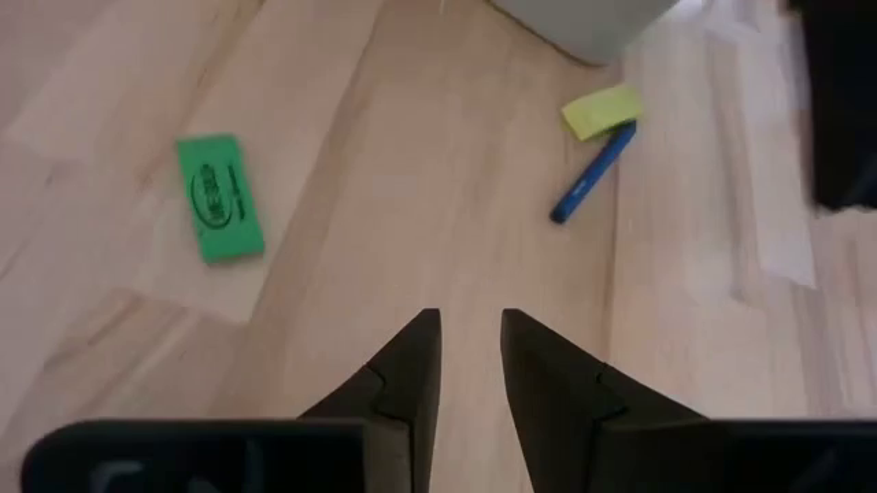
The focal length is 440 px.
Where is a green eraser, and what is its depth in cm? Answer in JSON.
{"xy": [211, 163], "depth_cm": 15.6}
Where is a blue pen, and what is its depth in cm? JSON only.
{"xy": [565, 207], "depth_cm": 19.9}
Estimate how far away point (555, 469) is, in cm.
7.6
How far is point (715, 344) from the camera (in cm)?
20.8
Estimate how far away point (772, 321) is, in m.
0.225
